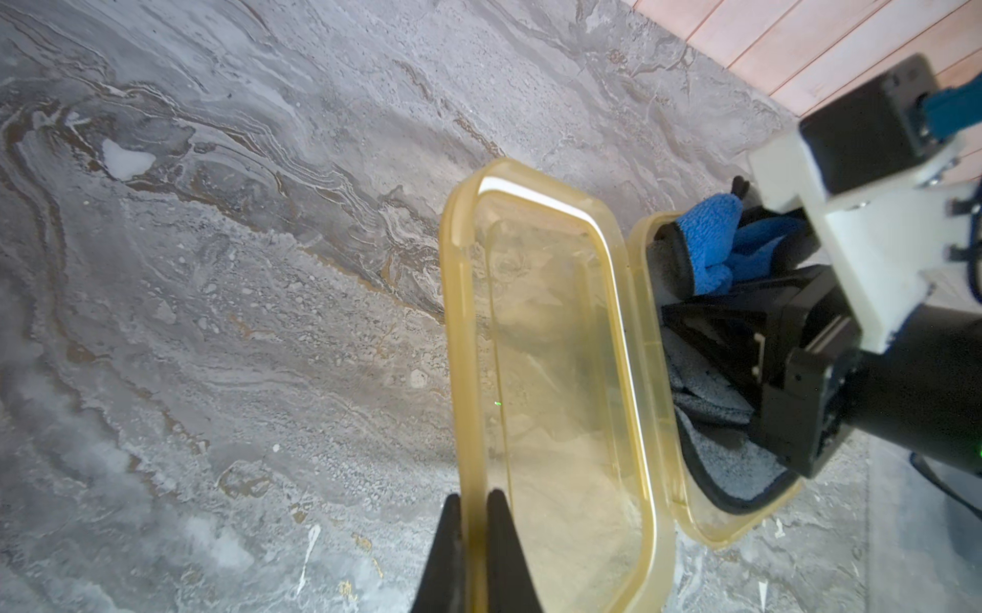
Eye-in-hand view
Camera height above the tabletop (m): 0.20
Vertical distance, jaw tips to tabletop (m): 0.11
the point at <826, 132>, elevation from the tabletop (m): 0.15
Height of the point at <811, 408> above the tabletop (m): 0.12
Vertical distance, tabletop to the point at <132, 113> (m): 0.00
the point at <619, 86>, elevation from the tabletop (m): 0.00
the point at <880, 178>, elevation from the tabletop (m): 0.16
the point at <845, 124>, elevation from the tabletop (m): 0.16
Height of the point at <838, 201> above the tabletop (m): 0.15
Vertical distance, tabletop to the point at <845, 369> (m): 0.13
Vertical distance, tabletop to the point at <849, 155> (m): 0.16
